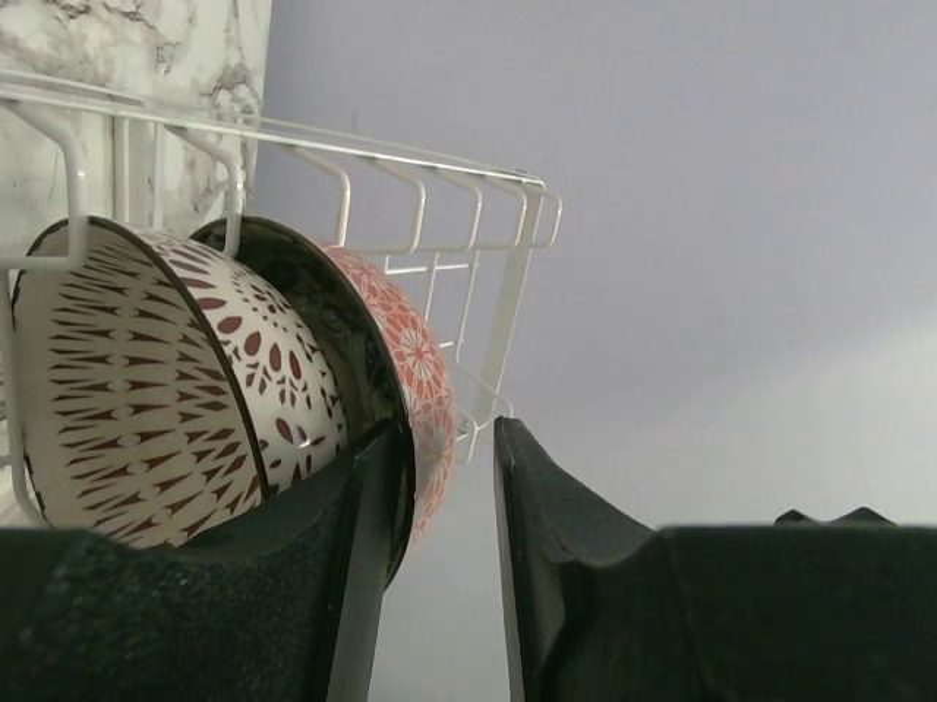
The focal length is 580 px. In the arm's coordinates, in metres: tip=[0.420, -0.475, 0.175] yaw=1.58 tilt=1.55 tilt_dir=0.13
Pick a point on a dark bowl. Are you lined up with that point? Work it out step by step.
Dark bowl: at (315, 315)
Spot straight below the gripper: (446, 429)
Gap right in the picture ≈ 0.022 m (as if seen from straight overhead; perspective puts the point's pixel left of the landing spot)
Gap up in the picture ≈ -0.011 m (as if seen from straight overhead; perspective puts the point's pixel above the landing spot)
Picture right, in the arm's axes = (cos(yaw), sin(yaw)) = (cos(1.58), sin(1.58)) = (-0.009, 1.000)
Picture up, in the arm's axes = (-sin(yaw), cos(yaw)) = (-1.000, -0.009)
Move = gap right · picture right + gap up · picture up = 0.022 · (-0.009, 1.000) + (-0.011) · (-1.000, -0.009) = (0.011, 0.022) m
Target = tip + move = (0.420, -0.475) + (0.011, 0.022) = (0.431, -0.453) m
Distance to move = √(0.011² + 0.022²) = 0.025 m
Lined up (within 0.02 m)? 0.025 ≥ 0.02, so no
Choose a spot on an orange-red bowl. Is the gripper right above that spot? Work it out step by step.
Orange-red bowl: at (417, 366)
Spot straight below the gripper: (446, 429)
Gap right in the picture ≈ 0.017 m (as if seen from straight overhead; perspective puts the point's pixel left of the landing spot)
Gap up in the picture ≈ -0.004 m
Picture right, in the arm's axes = (cos(yaw), sin(yaw)) = (cos(1.58), sin(1.58)) = (-0.009, 1.000)
Picture up, in the arm's axes = (-sin(yaw), cos(yaw)) = (-1.000, -0.009)
Move = gap right · picture right + gap up · picture up = 0.017 · (-0.009, 1.000) + (-0.004) · (-1.000, -0.009) = (0.004, 0.017) m
Target = tip + move = (0.420, -0.475) + (0.004, 0.017) = (0.424, -0.458) m
Distance to move = √(0.004² + 0.017²) = 0.017 m
Lined up (within 0.02 m)? 0.017 < 0.02, so yes
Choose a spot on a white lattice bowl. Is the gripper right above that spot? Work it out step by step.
White lattice bowl: at (161, 395)
Spot straight below the gripper: (446, 429)
Gap right in the picture ≈ -0.034 m
Gap up in the picture ≈ -0.028 m (as if seen from straight overhead; perspective puts the point's pixel above the landing spot)
Picture right, in the arm's axes = (cos(yaw), sin(yaw)) = (cos(1.58), sin(1.58)) = (-0.009, 1.000)
Picture up, in the arm's axes = (-sin(yaw), cos(yaw)) = (-1.000, -0.009)
Move = gap right · picture right + gap up · picture up = -0.034 · (-0.009, 1.000) + (-0.028) · (-1.000, -0.009) = (0.028, -0.034) m
Target = tip + move = (0.420, -0.475) + (0.028, -0.034) = (0.448, -0.509) m
Distance to move = √(0.028² + (-0.034)²) = 0.044 m
Lined up (within 0.02 m)? 0.044 ≥ 0.02, so no
